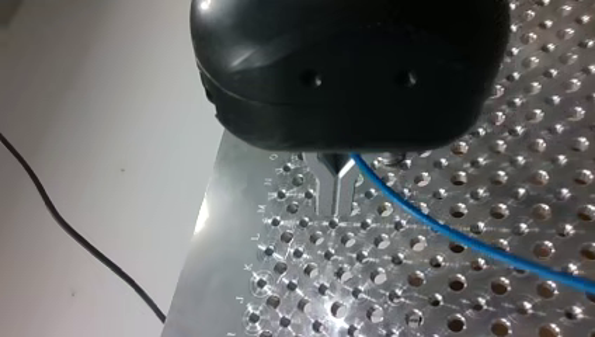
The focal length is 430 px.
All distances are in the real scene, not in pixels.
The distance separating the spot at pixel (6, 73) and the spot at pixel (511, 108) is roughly 2.3 meters.
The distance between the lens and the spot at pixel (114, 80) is 1.6 meters.
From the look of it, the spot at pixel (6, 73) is 2.0 meters from the camera.
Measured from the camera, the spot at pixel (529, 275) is 0.2 meters away.
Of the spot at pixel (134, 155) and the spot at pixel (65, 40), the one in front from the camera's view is the spot at pixel (134, 155).
